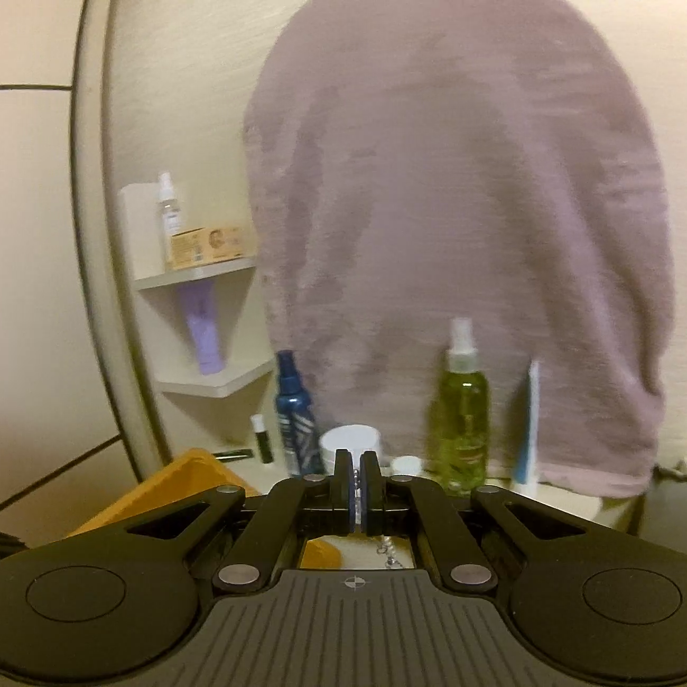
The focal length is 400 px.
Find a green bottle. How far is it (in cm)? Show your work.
Location: (462, 428)
Opposite edges: (437, 406), (489, 406)
Size in the image = 489 - 437 = 52 px
Real size ≈ 4.9 cm
Distance from the camera = focal length * real size / size in the image = 400 * 4.9 / 52 = 37.7 cm
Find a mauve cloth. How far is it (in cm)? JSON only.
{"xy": [444, 158], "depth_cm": 32.5}
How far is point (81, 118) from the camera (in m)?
0.47
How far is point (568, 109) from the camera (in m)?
0.26
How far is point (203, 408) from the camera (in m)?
0.53
